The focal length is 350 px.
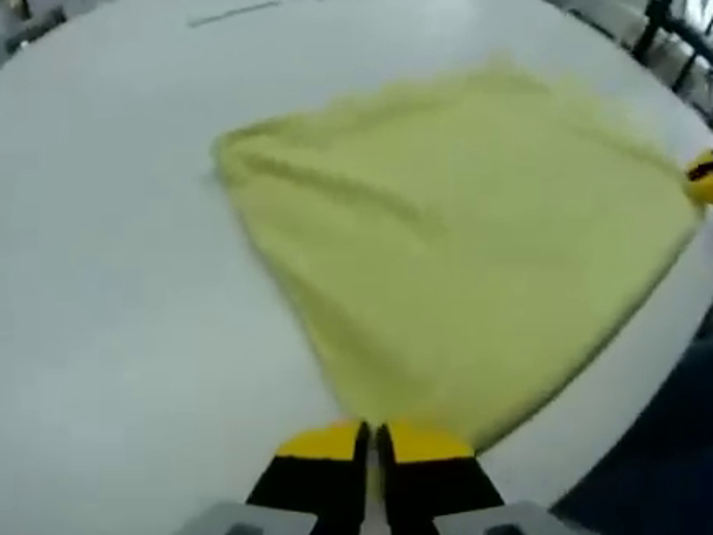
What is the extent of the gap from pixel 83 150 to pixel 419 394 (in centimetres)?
31.4

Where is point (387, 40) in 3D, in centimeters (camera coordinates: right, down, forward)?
(3.0, -23.6, 30.6)

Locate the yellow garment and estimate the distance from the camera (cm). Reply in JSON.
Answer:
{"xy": [463, 242], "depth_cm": 17.7}

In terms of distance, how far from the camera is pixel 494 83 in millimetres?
264

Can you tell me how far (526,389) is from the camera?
0.139m

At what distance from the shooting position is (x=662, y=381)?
137 mm

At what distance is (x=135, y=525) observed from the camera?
10.0 cm

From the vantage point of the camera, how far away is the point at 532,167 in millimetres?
214

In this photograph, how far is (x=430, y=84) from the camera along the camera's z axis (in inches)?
9.98

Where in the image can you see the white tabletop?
[43, 265]

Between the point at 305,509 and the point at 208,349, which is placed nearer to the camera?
the point at 305,509

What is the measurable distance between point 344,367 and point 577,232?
0.533 feet

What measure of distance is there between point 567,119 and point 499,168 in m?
0.126

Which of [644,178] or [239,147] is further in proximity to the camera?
[644,178]

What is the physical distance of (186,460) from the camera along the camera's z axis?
4.75 inches

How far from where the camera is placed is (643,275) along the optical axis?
17.3 cm

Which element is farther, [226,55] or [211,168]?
[226,55]

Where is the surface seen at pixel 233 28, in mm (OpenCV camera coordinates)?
(-150, -284, 327)

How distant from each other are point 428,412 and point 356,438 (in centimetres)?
4.7
